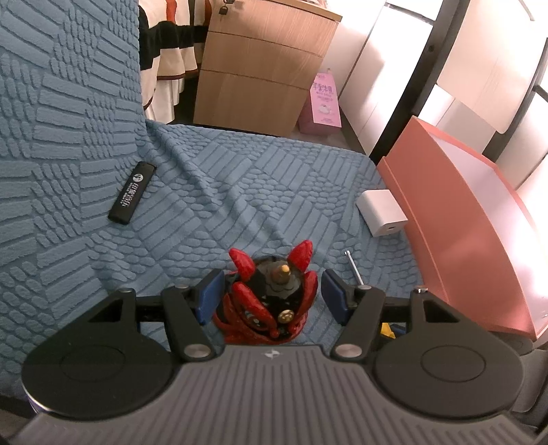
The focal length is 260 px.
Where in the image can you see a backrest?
(51,103)

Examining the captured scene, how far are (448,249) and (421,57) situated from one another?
286 mm

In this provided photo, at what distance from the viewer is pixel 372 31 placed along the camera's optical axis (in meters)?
0.983

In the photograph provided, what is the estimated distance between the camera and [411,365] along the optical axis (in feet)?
0.161

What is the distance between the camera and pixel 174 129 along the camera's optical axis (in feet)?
1.039

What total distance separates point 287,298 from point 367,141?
1.088 metres

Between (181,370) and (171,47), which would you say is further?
(171,47)

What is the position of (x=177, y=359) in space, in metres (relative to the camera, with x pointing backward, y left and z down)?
(-0.057, 0.026, 0.039)

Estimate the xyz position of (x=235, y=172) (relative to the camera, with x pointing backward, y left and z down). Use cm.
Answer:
(-30.5, 4.8, -5.0)

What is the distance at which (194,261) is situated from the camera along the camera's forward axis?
0.221 m

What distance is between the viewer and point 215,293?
118 mm

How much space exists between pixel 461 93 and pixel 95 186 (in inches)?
21.07

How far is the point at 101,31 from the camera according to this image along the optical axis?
144 mm

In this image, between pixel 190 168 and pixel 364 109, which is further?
pixel 364 109

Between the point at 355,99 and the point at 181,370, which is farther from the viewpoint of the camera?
the point at 355,99

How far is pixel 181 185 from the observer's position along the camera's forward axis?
0.273 metres

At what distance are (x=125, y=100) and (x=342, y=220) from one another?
0.298m

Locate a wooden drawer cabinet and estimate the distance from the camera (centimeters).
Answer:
(264, 65), 77.1 centimeters

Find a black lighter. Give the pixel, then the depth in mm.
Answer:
(132, 197), 234 mm

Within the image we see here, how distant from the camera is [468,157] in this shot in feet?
1.254
